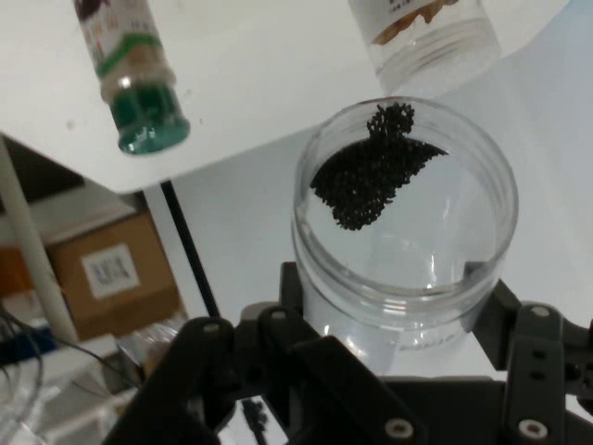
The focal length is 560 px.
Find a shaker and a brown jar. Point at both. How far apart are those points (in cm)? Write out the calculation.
Shaker: at (135, 73), depth: about 27.1 cm
Brown jar: at (427, 32), depth: about 27.5 cm
Gap across the image: about 14.2 cm
Depth gap = 27.5 - 27.1 = 0.4 cm
Total distance = sqrt(gap across the image^2 + depth gap^2) = sqrt(14.2^2 + 0.4^2) = 14.2 cm
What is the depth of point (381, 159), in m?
0.184
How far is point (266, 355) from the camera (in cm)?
14.0
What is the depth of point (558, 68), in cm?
97.9
